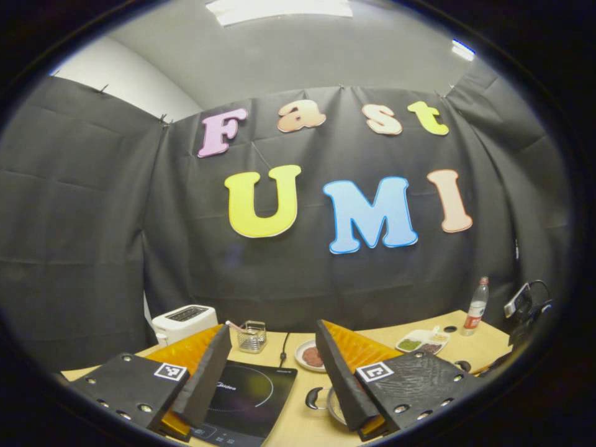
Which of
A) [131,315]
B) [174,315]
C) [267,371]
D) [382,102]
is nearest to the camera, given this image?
[267,371]

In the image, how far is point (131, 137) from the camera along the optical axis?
791 mm

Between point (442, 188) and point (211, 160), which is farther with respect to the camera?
point (211, 160)

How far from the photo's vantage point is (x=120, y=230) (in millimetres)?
676

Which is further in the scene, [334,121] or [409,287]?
[334,121]

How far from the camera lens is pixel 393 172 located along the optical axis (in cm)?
77.7

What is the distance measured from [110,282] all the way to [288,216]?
35.32 inches

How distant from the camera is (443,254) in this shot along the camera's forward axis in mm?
678

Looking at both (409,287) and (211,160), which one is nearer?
(409,287)

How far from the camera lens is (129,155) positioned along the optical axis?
2.542ft

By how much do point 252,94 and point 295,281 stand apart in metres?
2.50

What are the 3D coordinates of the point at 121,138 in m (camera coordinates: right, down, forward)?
(-1.019, -0.599, 0.719)

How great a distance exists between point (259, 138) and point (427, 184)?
83.1 centimetres

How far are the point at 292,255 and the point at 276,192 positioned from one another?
307 mm

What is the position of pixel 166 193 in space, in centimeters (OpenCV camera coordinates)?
(-69.2, -18.8, 87.8)

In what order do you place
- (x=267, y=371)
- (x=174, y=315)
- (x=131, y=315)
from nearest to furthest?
(x=267, y=371), (x=174, y=315), (x=131, y=315)

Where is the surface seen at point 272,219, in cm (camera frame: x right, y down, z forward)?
(-10.5, -1.9, 80.4)

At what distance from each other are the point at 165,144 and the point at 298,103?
86.4 cm

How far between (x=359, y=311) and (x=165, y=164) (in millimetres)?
1306

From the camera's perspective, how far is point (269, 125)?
2.938ft

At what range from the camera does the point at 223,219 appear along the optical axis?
827 mm

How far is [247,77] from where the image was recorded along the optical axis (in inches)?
65.26

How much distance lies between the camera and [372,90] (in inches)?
34.41
